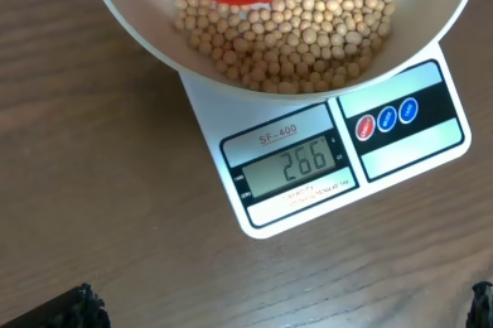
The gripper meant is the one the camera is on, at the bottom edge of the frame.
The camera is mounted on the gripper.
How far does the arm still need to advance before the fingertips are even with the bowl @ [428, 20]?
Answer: about 0.16 m
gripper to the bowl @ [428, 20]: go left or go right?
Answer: right
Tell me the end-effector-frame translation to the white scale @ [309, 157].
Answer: 0.01 m right, 0.03 m down, 0.15 m forward
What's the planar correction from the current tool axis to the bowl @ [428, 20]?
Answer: 0.07 m right, 0.05 m up
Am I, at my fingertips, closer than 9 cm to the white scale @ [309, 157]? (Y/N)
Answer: N
